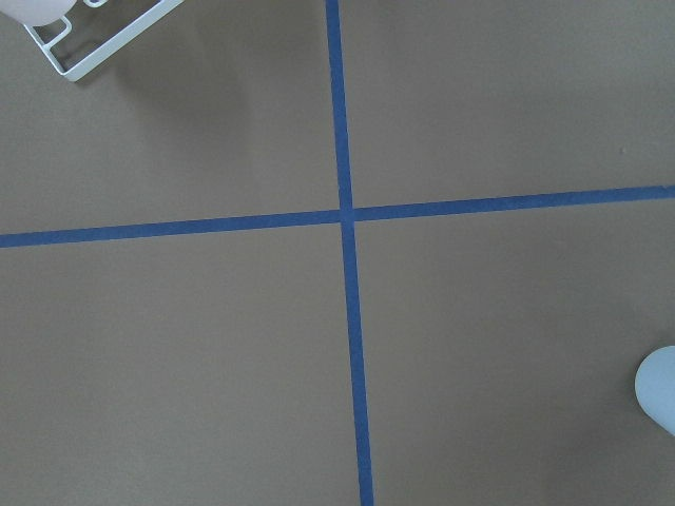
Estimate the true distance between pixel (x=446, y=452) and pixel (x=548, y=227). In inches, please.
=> 7.2 inches.
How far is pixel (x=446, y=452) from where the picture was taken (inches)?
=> 14.3 inches.
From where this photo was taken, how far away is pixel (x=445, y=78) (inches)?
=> 14.5 inches.
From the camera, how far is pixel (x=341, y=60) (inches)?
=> 14.6 inches.
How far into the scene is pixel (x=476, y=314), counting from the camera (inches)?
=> 14.3 inches.
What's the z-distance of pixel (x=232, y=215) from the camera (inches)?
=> 14.7 inches.
